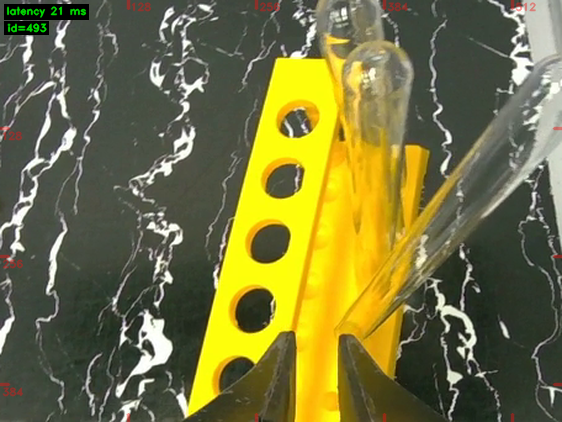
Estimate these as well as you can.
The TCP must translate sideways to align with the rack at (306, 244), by 0.2 inches left.
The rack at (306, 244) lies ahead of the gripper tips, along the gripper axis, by 2.8 inches.
